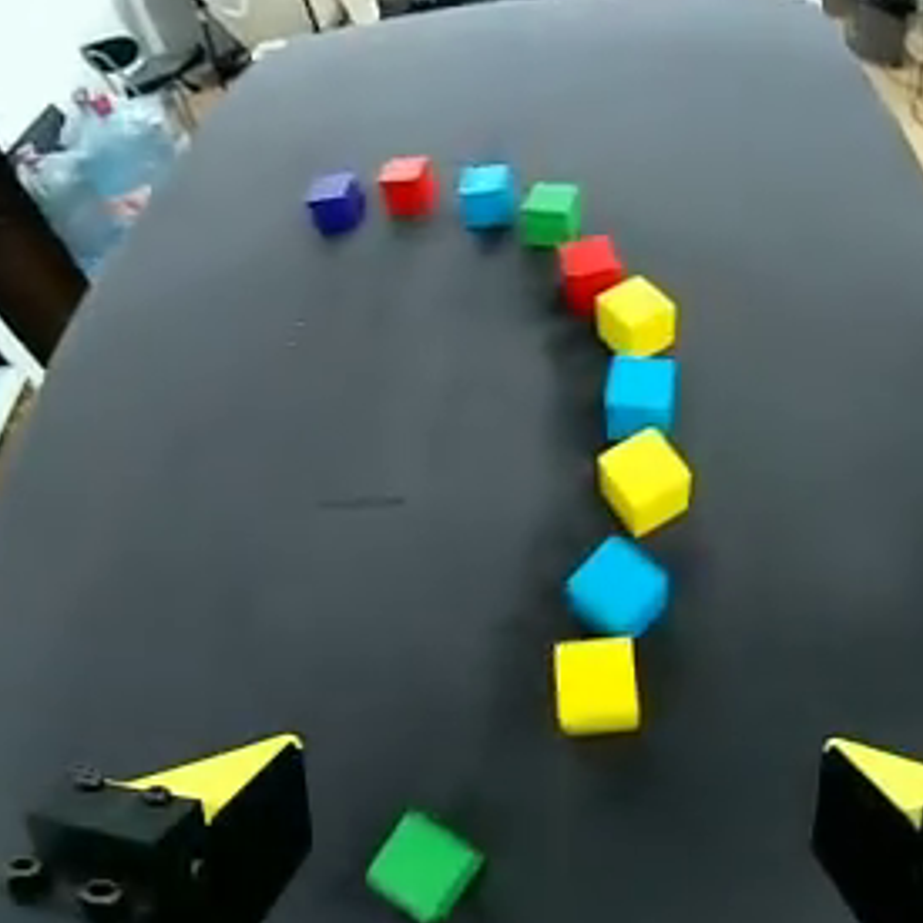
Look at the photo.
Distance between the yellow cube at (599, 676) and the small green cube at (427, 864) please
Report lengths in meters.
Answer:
around 0.099 m
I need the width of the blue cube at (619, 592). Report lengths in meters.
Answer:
around 0.037 m
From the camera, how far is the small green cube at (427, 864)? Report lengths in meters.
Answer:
around 0.237 m
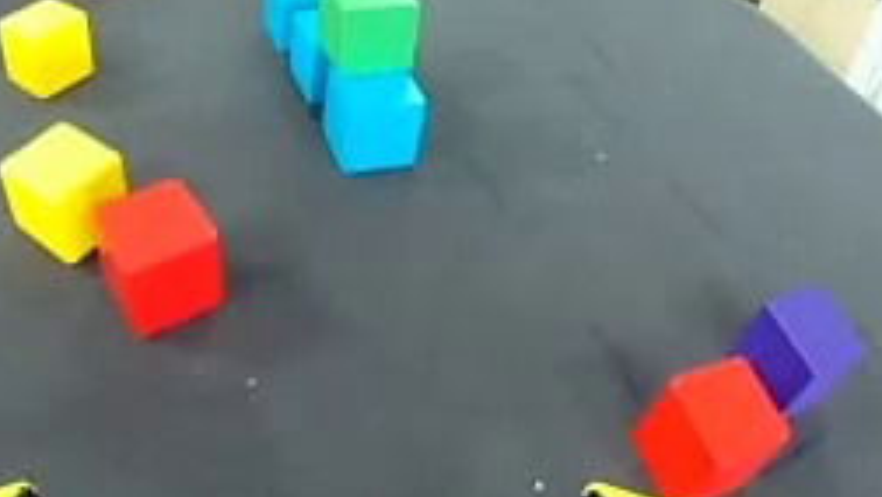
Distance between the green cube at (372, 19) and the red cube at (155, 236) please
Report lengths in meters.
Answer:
around 0.108 m
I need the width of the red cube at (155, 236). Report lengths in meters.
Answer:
around 0.034 m
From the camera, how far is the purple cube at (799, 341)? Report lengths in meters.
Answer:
around 0.194 m
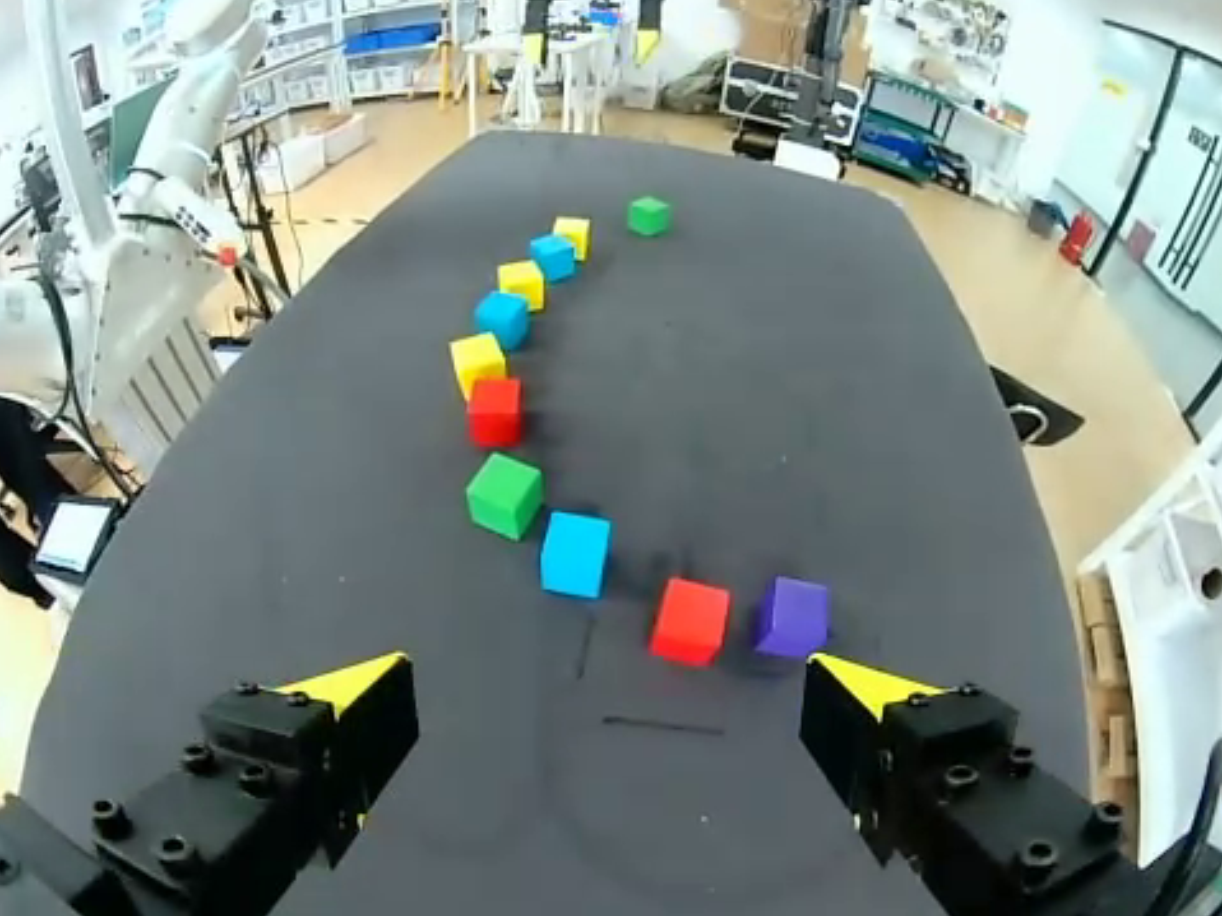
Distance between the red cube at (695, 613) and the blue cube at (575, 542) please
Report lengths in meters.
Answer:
around 0.066 m
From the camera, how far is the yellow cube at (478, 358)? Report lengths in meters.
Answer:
around 0.335 m
